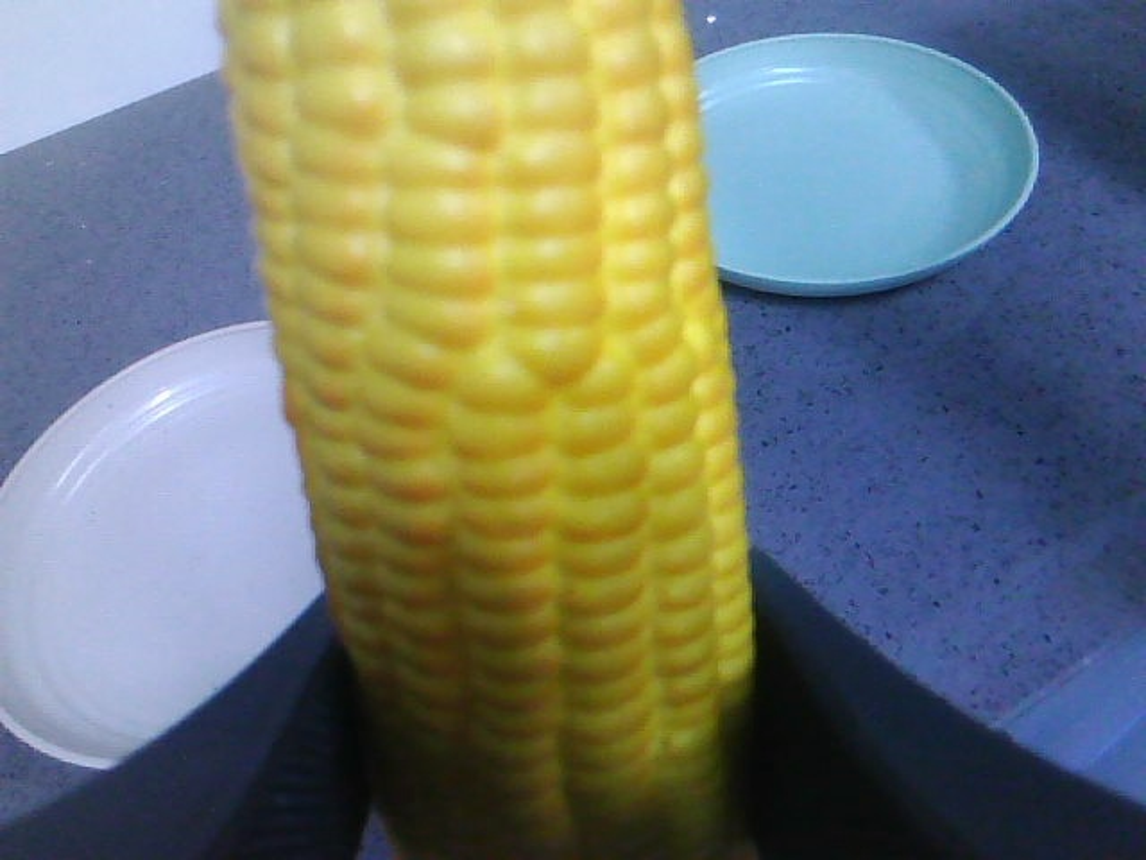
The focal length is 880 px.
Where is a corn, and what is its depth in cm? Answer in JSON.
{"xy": [475, 178], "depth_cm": 6.8}
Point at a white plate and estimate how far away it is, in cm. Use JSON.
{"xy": [156, 547], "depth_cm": 36.0}
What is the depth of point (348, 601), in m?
0.087
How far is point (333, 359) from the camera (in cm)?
7.6
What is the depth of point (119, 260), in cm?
48.8
